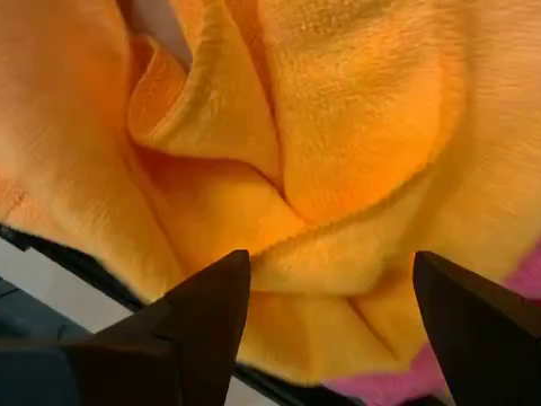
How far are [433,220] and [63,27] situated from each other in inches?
5.28

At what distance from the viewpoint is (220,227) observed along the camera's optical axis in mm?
138

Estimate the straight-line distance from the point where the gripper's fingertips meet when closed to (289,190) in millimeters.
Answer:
37

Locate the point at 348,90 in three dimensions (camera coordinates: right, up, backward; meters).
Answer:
(0.024, 0.034, -0.108)

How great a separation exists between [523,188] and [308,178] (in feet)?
0.217

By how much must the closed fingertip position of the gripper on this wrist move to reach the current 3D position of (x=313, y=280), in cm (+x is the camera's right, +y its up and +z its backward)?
(-0.4, -0.8, -2.2)

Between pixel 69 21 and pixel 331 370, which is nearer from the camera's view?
pixel 69 21

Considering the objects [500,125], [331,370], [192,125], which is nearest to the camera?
[500,125]

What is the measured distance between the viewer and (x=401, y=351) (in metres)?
0.140

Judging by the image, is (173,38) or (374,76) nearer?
(374,76)

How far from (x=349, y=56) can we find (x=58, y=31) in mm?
92

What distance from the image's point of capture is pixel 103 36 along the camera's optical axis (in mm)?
127

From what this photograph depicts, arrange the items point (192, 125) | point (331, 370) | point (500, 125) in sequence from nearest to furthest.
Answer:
point (500, 125), point (192, 125), point (331, 370)

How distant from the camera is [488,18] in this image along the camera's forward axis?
88 mm

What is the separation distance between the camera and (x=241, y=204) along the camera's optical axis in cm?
13.7

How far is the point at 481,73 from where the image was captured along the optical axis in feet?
0.308

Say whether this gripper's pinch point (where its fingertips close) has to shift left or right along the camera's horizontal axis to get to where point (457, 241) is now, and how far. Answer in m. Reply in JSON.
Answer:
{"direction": "right", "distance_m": 0.041}

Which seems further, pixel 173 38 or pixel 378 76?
pixel 173 38

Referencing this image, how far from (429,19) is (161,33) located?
8.7 centimetres

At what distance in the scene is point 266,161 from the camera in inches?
5.14

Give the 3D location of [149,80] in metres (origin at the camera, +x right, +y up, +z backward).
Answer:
(-0.041, 0.042, -0.129)

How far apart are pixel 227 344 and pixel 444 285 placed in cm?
5.3

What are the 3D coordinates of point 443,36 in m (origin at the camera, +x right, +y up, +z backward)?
(0.045, 0.043, -0.091)

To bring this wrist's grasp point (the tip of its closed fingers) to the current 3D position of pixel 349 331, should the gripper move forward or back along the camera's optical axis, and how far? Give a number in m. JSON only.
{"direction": "forward", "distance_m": 0.034}

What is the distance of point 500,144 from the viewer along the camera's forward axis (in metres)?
0.099

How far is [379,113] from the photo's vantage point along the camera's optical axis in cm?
11.0

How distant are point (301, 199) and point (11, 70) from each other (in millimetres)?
98
